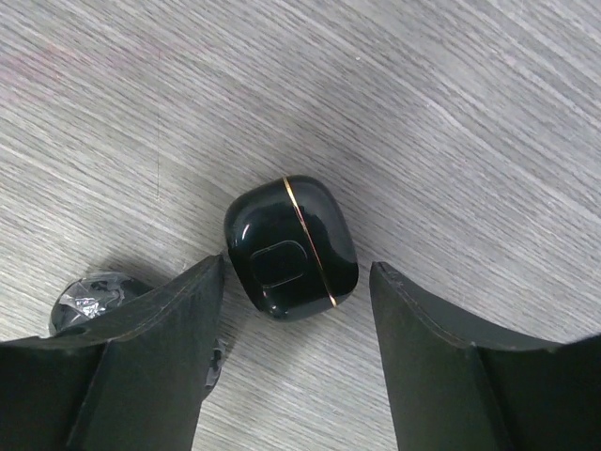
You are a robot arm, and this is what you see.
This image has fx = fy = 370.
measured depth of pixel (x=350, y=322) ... 16.3 cm
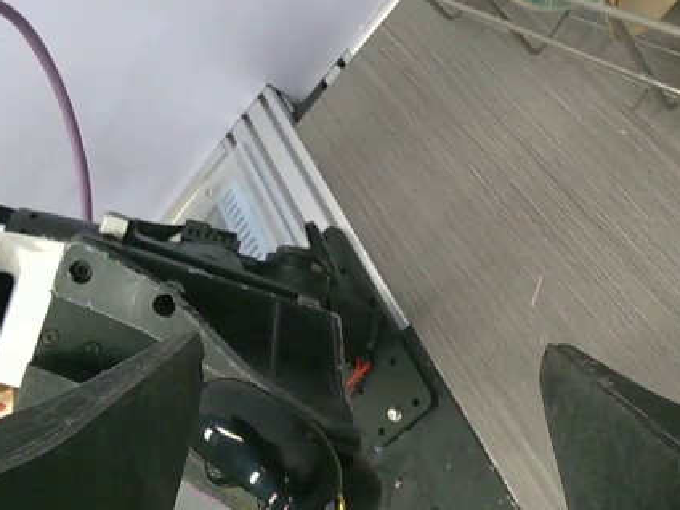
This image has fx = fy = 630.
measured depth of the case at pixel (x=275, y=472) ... 15.4 cm
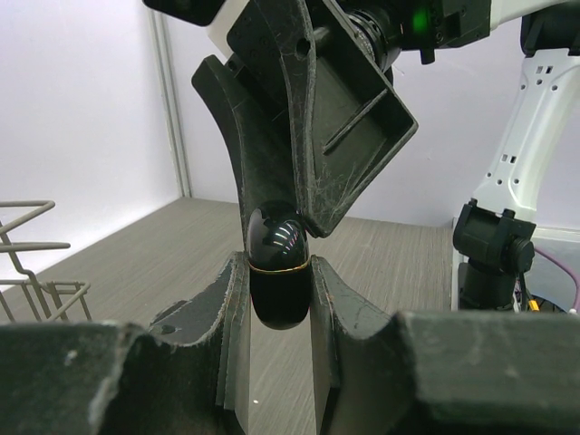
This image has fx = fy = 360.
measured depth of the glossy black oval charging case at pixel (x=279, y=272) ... 11.9 cm
